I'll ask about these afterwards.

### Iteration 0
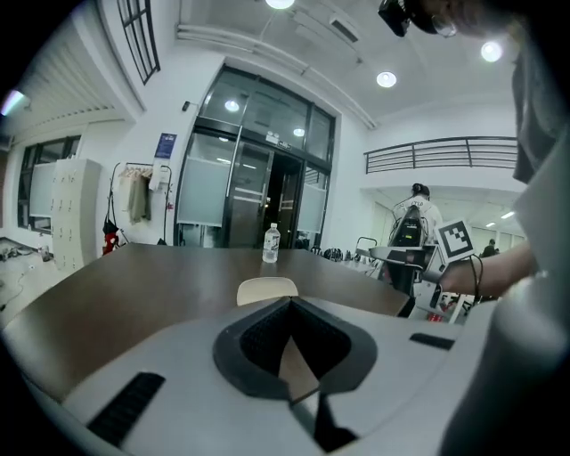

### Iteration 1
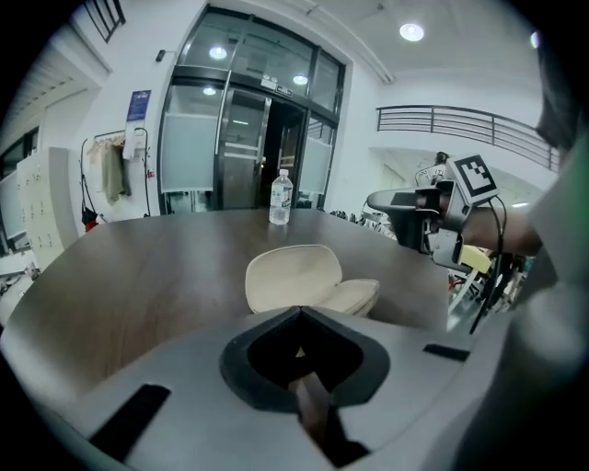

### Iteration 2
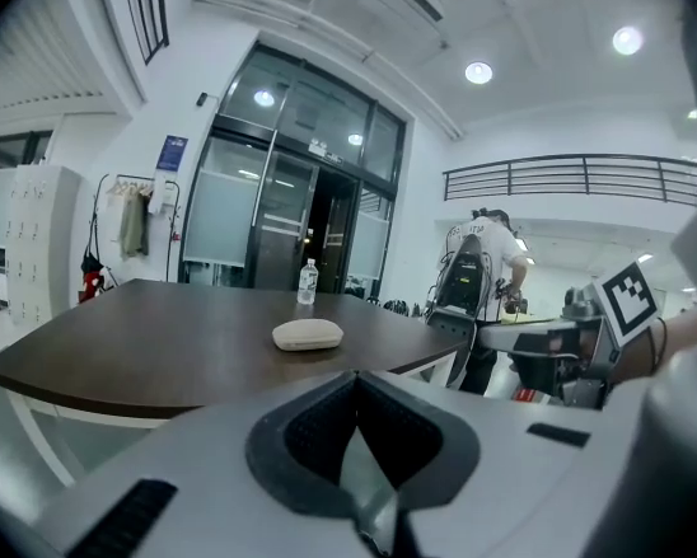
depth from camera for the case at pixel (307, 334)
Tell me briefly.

Estimated at 16.8 inches.

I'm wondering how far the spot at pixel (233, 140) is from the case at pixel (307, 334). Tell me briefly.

I'd say 128.1 inches.

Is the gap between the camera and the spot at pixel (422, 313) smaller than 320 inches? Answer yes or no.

yes

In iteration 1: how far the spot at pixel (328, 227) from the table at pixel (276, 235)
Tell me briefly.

Straight line: 10.0 inches.

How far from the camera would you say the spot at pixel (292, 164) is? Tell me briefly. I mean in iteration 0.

126.7 inches or so.

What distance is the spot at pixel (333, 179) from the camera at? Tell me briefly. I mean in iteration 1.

The depth is 122.5 inches.

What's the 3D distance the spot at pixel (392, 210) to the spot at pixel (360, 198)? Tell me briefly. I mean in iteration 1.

I get 157.0 inches.

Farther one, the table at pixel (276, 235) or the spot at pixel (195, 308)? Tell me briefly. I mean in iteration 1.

The table at pixel (276, 235) is the more distant one.

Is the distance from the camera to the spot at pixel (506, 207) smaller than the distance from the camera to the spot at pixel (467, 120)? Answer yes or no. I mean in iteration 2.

yes

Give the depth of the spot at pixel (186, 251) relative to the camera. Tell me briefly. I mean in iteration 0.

It's roughly 23.1 inches from the lens.

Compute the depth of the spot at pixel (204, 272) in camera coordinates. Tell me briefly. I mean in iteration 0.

Looks like 17.0 inches.

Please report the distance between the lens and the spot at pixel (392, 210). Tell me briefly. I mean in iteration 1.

About 7.4 inches from the camera.

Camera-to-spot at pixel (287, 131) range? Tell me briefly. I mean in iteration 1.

It's roughly 107.2 inches from the lens.

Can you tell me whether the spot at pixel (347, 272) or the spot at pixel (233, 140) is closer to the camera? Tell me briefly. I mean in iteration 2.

the spot at pixel (233, 140)

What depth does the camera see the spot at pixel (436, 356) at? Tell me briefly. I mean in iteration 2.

Maybe 21.3 inches.

